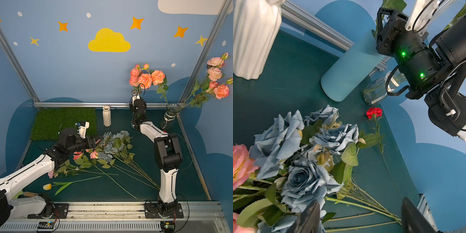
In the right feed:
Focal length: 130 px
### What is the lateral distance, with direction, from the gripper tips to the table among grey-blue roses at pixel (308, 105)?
left by 6 inches

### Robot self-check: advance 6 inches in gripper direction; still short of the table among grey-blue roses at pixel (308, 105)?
yes

